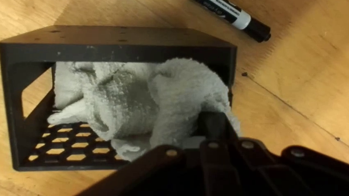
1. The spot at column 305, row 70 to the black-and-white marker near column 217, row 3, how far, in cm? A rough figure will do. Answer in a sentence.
The black-and-white marker near column 217, row 3 lies at a distance from the spot at column 305, row 70 of about 13 centimetres.
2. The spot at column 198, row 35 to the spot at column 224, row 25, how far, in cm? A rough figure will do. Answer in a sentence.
The spot at column 224, row 25 lies at a distance from the spot at column 198, row 35 of about 7 centimetres.
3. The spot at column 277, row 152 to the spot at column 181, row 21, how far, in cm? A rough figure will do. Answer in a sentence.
The spot at column 181, row 21 lies at a distance from the spot at column 277, row 152 of about 19 centimetres.
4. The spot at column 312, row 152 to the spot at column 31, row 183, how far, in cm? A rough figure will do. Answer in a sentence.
The spot at column 31, row 183 lies at a distance from the spot at column 312, row 152 of about 30 centimetres.
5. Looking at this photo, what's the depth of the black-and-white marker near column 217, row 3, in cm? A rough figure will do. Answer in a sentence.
In this image, the depth of the black-and-white marker near column 217, row 3 is roughly 28 centimetres.
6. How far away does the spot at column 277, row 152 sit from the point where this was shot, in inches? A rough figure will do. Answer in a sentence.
In camera coordinates, the spot at column 277, row 152 has a depth of 14 inches.
